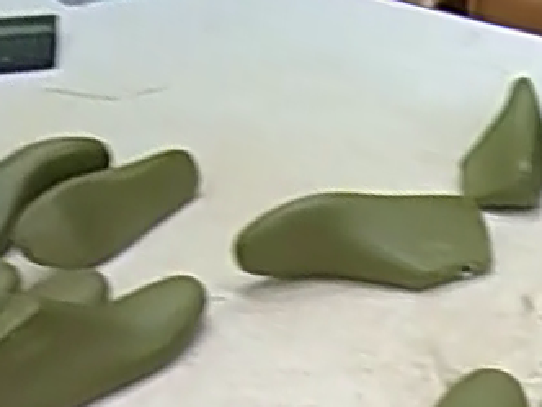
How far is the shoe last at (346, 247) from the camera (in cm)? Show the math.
Edges: (234, 240), (492, 248)
Physical size ≈ 24.2 cm
Apparent size = √((492 - 234)² + (248 - 240)²) = 258 px
Focal length ≈ 1090 px
Distance from the camera = focal length · physical size / apparent size = 1090 · 24.2 / 258 = 102.2 cm
